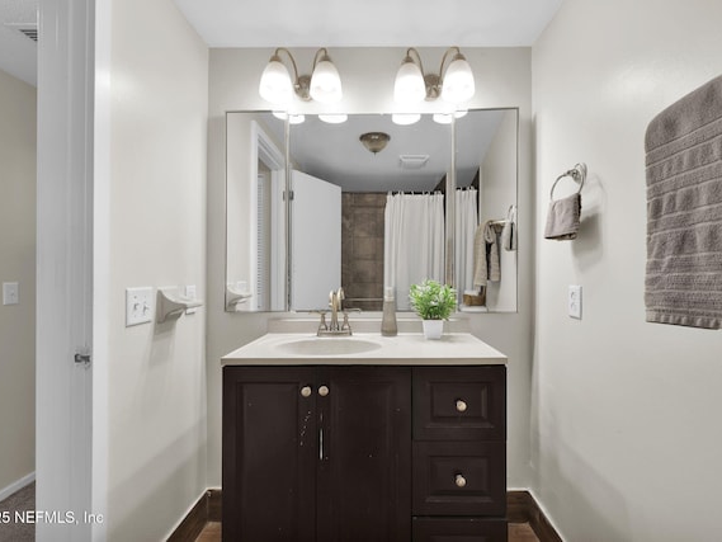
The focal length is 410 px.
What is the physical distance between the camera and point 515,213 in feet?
6.36

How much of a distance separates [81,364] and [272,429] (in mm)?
611

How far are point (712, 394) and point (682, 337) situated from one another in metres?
0.14

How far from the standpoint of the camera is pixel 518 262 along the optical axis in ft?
6.39

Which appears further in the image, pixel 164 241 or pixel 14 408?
pixel 14 408

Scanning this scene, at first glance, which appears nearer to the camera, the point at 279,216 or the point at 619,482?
the point at 619,482

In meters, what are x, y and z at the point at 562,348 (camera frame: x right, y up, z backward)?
(0.81, -0.31, -1.63)

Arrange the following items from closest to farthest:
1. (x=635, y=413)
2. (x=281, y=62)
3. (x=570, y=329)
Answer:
(x=635, y=413) < (x=570, y=329) < (x=281, y=62)

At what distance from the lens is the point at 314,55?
6.54 feet

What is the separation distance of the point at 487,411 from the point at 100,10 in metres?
1.72

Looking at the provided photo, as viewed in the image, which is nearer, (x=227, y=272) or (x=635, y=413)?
(x=635, y=413)

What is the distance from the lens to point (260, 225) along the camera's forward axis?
2001 mm

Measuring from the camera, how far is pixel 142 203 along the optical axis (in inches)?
56.5

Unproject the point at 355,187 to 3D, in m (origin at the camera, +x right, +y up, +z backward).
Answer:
(-0.02, 0.40, -1.99)

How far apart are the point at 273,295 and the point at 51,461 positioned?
1.02m

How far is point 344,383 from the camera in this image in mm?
1425

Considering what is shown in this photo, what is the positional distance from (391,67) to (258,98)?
658 millimetres

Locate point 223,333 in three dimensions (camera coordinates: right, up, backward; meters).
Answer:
(-0.66, -0.30, -2.01)

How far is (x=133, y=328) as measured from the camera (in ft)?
4.60

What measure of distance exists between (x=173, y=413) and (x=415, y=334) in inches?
42.9

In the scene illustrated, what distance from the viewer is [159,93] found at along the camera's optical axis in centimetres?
155

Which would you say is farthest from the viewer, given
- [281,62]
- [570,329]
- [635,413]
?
[281,62]

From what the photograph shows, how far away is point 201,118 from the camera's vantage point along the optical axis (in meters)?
1.93
